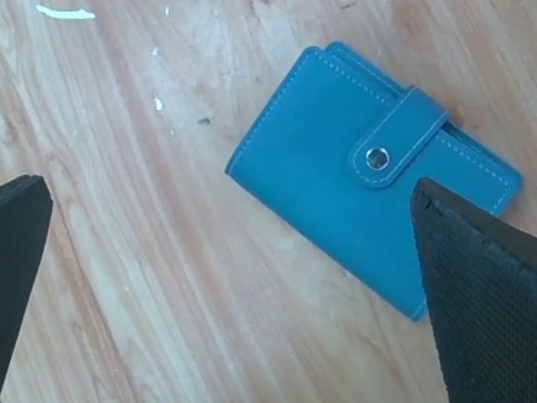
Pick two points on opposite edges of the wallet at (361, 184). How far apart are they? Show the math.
Actual size ~ 7.8 cm
Edge pixels: (316, 244), (429, 98)
Size in the image = sqrt((429 - 316)**2 + (244 - 98)**2) = 185 px
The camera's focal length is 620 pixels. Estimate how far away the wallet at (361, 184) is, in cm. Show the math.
Distance = focal length * actual size / size in the image = 620 * 7.8 / 185 = 26.1 cm
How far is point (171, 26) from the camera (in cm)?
31.1
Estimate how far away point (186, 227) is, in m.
0.298
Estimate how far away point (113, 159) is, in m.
0.310
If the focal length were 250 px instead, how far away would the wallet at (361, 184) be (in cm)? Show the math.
Distance = focal length * actual size / size in the image = 250 * 7.8 / 185 = 10.5 cm
